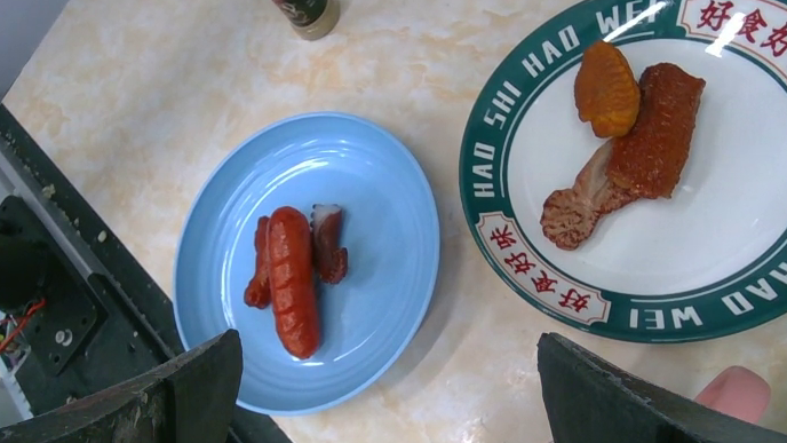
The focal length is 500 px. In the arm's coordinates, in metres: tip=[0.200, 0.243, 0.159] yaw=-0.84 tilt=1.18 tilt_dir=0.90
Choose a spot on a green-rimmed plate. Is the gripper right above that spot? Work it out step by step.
Green-rimmed plate: pixel (702, 261)
Going straight down, the gripper lands at: (488, 380)
Offset right in the picture ≈ 0.114 m
Offset up in the picture ≈ 0.054 m
Picture right, in the arm's axes = (cos(yaw), sin(yaw)) = (cos(-0.84), sin(-0.84)) = (0.667, -0.745)
Picture up, in the arm's axes = (-sin(yaw), cos(yaw)) = (0.745, 0.667)
Move = offset right × picture right + offset up × picture up = 0.114 × (0.667, -0.745) + 0.054 × (0.745, 0.667) = (0.116, -0.049) m
Target = tip + move = (0.200, 0.243) + (0.116, -0.049) = (0.316, 0.194) m
Distance to move = √(0.116² + (-0.049)²) = 0.126 m
Lined up (within 0.02 m)? 0.126 ≥ 0.02, so no
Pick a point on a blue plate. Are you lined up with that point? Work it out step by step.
Blue plate: pixel (322, 158)
Going straight down, the gripper lands at: (488, 380)
Offset right in the picture ≈ -0.107 m
Offset up in the picture ≈ 0.153 m
Picture right, in the arm's axes = (cos(yaw), sin(yaw)) = (cos(-0.84), sin(-0.84)) = (0.667, -0.745)
Picture up, in the arm's axes = (-sin(yaw), cos(yaw)) = (0.745, 0.667)
Move = offset right × picture right + offset up × picture up = -0.107 × (0.667, -0.745) + 0.153 × (0.745, 0.667) = (0.043, 0.182) m
Target = tip + move = (0.200, 0.243) + (0.043, 0.182) = (0.243, 0.425) m
Distance to move = √(0.043² + 0.182²) = 0.187 m
Lined up (within 0.02 m)? 0.187 ≥ 0.02, so no
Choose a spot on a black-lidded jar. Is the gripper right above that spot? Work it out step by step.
Black-lidded jar: pixel (309, 21)
Going straight down, the gripper lands at: (488, 380)
Offset right in the picture ≈ -0.118 m
Offset up in the picture ≈ 0.265 m
Picture right, in the arm's axes = (cos(yaw), sin(yaw)) = (cos(-0.84), sin(-0.84)) = (0.667, -0.745)
Picture up, in the arm's axes = (-sin(yaw), cos(yaw)) = (0.745, 0.667)
Move = offset right × picture right + offset up × picture up = -0.118 × (0.667, -0.745) + 0.265 × (0.745, 0.667) = (0.119, 0.265) m
Target = tip + move = (0.200, 0.243) + (0.119, 0.265) = (0.319, 0.508) m
Distance to move = √(0.119² + 0.265²) = 0.290 m
Lined up (within 0.02 m)? 0.290 ≥ 0.02, so no
